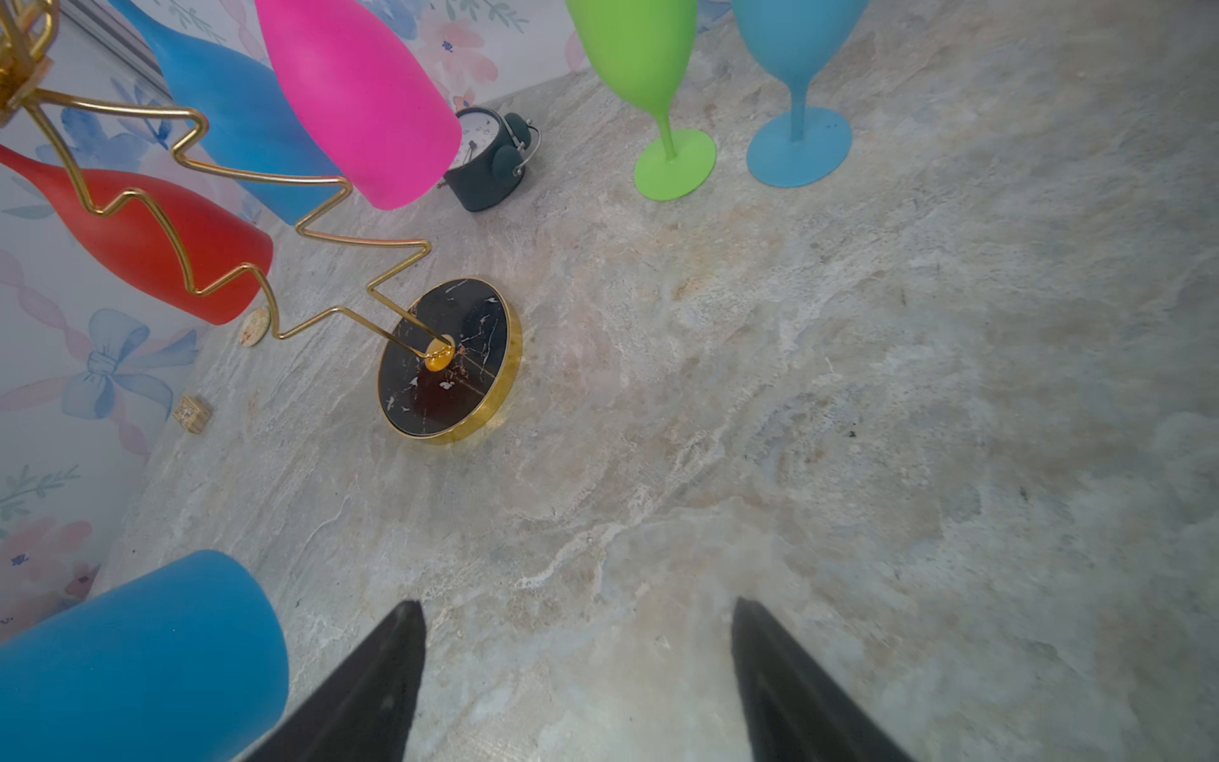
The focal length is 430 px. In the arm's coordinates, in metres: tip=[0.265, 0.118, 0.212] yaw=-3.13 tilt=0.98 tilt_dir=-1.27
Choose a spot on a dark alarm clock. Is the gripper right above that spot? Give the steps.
Dark alarm clock: at (484, 176)
Spot straight below the gripper: (703, 606)
Offset right in the image ≈ -0.163 m
Offset up in the image ≈ 0.374 m
Image right, in the arm's axes = (cos(yaw), sin(yaw)) = (cos(-3.13), sin(-3.13)) = (-1.000, -0.012)
Image up, in the arm's axes = (-sin(yaw), cos(yaw)) = (0.012, -1.000)
Move = offset right × image right + offset up × image up = -0.163 × (-1.000, -0.012) + 0.374 × (0.012, -1.000) = (0.167, -0.372) m
New position = tip + move = (0.265, 0.118) + (0.167, -0.372) = (0.432, -0.254) m
Length of the move = √(0.167² + (-0.372)²) = 0.408 m
Lined up (within 0.02 m)? 0.408 ≥ 0.02, so no
